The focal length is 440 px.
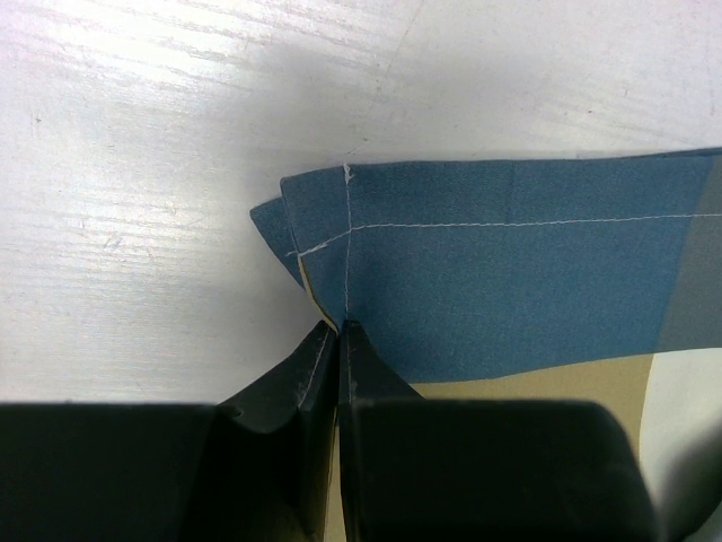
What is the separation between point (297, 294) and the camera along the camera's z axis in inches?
5.54

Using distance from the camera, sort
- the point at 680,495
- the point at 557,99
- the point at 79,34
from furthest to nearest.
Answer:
the point at 680,495
the point at 557,99
the point at 79,34

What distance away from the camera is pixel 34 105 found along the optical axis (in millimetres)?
111

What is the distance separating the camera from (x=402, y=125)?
128 mm

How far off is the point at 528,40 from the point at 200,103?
0.094 m

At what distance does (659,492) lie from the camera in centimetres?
20.6

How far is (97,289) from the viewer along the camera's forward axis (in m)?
0.130

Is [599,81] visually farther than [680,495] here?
No

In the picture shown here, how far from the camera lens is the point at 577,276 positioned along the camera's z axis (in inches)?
6.18

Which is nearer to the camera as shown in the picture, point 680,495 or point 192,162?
point 192,162

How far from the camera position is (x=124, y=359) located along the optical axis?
5.47 inches

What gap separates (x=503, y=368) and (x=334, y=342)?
7.8 cm

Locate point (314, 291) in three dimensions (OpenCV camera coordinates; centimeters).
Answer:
(-1.3, 0.4, 14.0)

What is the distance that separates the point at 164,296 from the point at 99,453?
0.109 metres

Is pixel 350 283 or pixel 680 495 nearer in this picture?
pixel 350 283

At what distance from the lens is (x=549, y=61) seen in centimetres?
12.8

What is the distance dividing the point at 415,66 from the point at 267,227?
6.2 centimetres

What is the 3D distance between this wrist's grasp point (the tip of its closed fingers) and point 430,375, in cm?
3.9

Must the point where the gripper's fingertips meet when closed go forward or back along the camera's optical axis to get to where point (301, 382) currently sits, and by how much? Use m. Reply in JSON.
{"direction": "back", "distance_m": 0.059}

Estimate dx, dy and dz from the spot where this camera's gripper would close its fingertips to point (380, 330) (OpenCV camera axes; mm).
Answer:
(14, 1, 3)

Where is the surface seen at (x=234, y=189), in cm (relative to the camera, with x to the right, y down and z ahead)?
(-3.5, -2.6, 12.6)

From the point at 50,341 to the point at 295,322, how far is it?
74 millimetres

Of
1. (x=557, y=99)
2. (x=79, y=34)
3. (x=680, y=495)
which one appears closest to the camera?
(x=79, y=34)

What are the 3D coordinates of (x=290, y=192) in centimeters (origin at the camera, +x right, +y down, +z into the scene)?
(-1.9, -2.5, 12.8)

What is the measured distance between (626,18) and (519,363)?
0.116 meters

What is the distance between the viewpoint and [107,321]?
13.3 centimetres

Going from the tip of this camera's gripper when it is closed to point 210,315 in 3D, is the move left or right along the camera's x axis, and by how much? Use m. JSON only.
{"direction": "left", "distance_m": 0.041}
